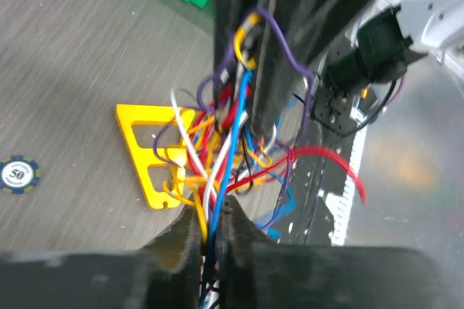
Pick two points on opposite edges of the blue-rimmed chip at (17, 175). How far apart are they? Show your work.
Real size ≈ 3.9 cm
Edges: (17, 155), (17, 193)
Size in pixels = 193 - 155 = 38 px
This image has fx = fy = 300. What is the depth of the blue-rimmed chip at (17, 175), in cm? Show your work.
Distance = focal length · real size / size in pixels = 300 · 3.9 / 38 = 30.8 cm
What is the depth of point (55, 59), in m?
0.347
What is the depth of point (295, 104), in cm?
48.4
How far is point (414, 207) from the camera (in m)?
0.539
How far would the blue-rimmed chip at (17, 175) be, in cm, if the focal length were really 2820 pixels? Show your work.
Distance = focal length · real size / size in pixels = 2820 · 3.9 / 38 = 289.4 cm
